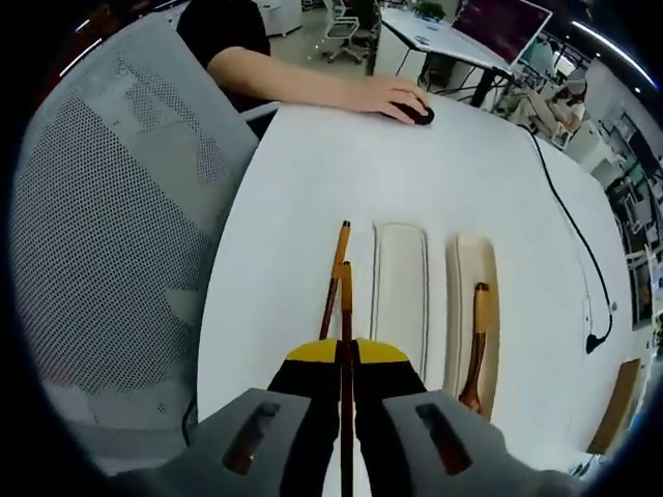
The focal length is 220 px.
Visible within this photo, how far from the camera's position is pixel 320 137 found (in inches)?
11.24

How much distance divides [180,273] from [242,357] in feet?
0.386

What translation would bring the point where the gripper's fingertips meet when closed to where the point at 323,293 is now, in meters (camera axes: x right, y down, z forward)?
(-0.029, -0.007, 0.071)

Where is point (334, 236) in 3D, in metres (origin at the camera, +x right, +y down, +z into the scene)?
(-0.009, -0.005, 0.223)

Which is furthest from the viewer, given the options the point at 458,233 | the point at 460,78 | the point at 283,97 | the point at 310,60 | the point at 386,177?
the point at 310,60

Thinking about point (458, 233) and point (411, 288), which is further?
point (458, 233)

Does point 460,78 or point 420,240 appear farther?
point 460,78

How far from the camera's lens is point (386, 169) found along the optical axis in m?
0.265

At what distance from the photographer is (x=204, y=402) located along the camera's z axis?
5.57 inches

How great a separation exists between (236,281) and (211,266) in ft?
0.226

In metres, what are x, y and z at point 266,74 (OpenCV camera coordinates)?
(-0.129, -0.284, 0.275)

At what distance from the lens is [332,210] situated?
0.772 feet

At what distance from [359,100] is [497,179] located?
0.253 m

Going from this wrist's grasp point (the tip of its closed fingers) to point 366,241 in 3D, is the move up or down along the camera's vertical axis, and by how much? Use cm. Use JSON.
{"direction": "up", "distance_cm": 5.5}

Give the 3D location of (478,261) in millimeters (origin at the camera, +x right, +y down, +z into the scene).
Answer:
(153, 23, 213)

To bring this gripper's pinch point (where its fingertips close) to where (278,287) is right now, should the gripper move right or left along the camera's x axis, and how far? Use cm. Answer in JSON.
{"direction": "left", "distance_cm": 7.3}

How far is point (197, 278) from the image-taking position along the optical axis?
217 millimetres

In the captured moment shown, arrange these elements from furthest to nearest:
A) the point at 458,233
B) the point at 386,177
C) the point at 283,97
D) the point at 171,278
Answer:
the point at 283,97
the point at 386,177
the point at 458,233
the point at 171,278

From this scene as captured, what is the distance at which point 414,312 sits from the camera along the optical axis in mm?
194

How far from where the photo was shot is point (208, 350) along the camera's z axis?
167mm

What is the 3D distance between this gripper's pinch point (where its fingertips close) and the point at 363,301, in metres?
0.070

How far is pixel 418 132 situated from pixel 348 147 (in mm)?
124

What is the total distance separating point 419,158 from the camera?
0.277 meters

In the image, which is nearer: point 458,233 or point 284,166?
point 458,233

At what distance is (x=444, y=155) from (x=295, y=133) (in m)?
0.224

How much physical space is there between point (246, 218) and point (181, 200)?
83 mm

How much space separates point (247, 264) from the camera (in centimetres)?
20.6
